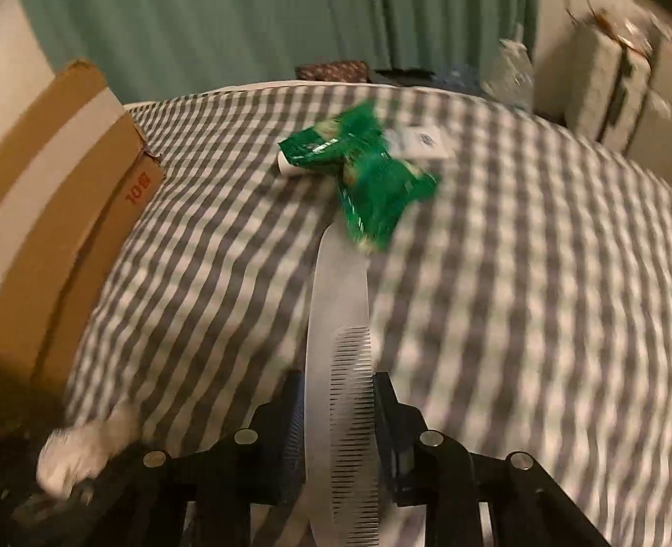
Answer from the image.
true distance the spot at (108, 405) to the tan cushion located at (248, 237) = Not found.
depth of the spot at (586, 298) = 11.5 cm.
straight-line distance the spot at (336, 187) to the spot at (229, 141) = 12.7 cm.
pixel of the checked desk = (536, 316)
